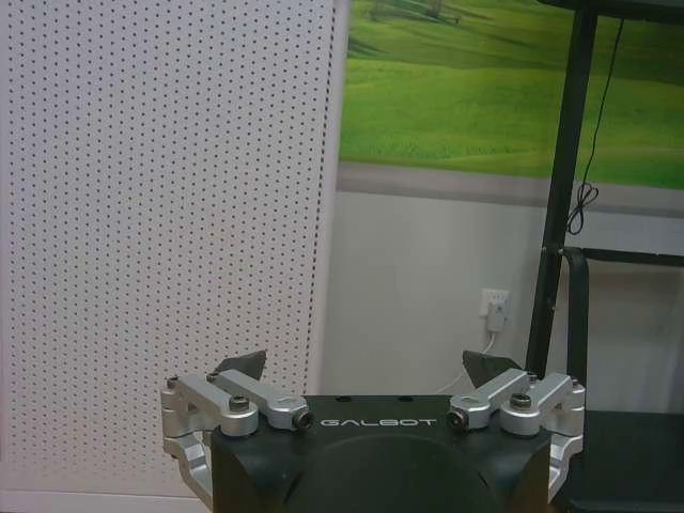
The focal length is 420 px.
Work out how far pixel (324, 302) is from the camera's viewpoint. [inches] approx. 29.5 inches
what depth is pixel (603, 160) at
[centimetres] approx. 124.3 centimetres
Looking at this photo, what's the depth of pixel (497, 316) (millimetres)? approx. 1259 millimetres
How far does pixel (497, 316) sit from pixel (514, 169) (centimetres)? approx. 44.0 centimetres
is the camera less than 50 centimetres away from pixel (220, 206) no
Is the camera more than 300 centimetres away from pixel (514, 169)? no
